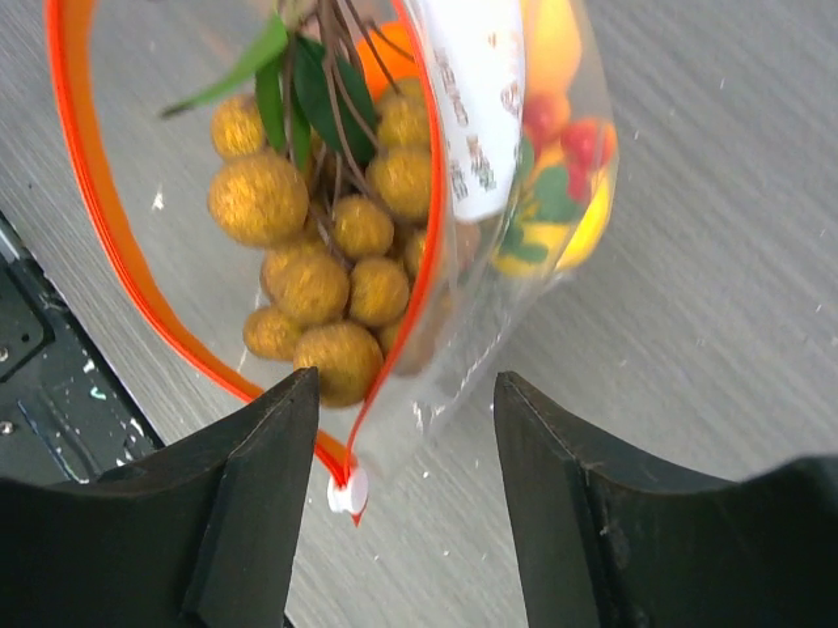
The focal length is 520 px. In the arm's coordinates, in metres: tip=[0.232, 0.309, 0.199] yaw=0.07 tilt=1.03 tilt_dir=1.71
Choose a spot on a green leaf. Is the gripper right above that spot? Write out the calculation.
Green leaf: pixel (271, 39)
Spot straight below the gripper: (441, 392)
Error right in the image ≈ -0.038 m
Error up in the image ≈ 0.102 m
Image right, in the arm's axes = (cos(yaw), sin(yaw)) = (cos(0.07), sin(0.07)) = (0.998, 0.070)
Image up, in the arm's axes = (-sin(yaw), cos(yaw)) = (-0.070, 0.998)
Move = error right · image right + error up · image up = -0.038 · (0.998, 0.070) + 0.102 · (-0.070, 0.998) = (-0.045, 0.099) m
New position = tip + move = (0.232, 0.309) + (-0.045, 0.099) = (0.187, 0.408) m
Distance to move = √((-0.045)² + 0.099²) = 0.109 m
Lined up (within 0.02 m)? 0.109 ≥ 0.02, so no
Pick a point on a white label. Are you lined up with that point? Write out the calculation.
White label: pixel (473, 38)
Spot straight below the gripper: (441, 392)
Error right in the image ≈ 0.023 m
Error up in the image ≈ 0.111 m
Image right, in the arm's axes = (cos(yaw), sin(yaw)) = (cos(0.07), sin(0.07)) = (0.998, 0.070)
Image up, in the arm's axes = (-sin(yaw), cos(yaw)) = (-0.070, 0.998)
Move = error right · image right + error up · image up = 0.023 · (0.998, 0.070) + 0.111 · (-0.070, 0.998) = (0.015, 0.112) m
New position = tip + move = (0.232, 0.309) + (0.015, 0.112) = (0.247, 0.421) m
Distance to move = √(0.015² + 0.112²) = 0.113 m
Lined up (within 0.02 m)? 0.113 ≥ 0.02, so no
